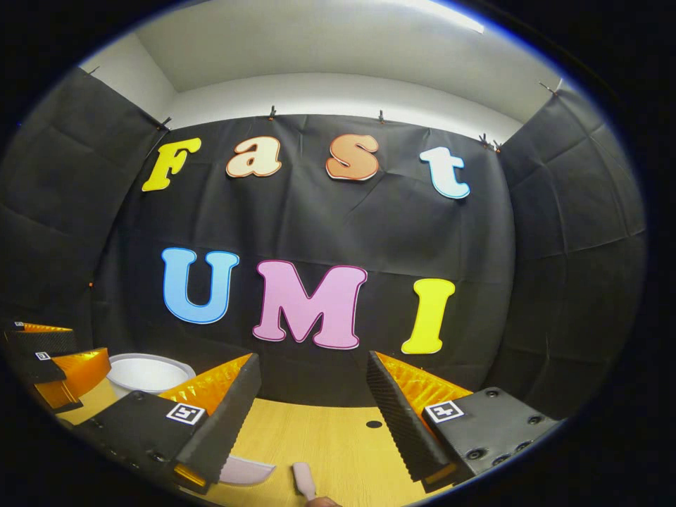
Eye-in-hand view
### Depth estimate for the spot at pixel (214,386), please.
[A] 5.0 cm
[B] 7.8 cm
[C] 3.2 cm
B

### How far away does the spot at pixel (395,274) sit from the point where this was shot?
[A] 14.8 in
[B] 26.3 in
B

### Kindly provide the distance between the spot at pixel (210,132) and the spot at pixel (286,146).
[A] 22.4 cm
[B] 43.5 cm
B

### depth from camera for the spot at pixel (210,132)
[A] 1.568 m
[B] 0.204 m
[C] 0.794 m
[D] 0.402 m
C

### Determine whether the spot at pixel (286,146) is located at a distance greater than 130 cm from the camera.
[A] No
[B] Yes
A

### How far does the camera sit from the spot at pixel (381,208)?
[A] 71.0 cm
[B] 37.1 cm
A

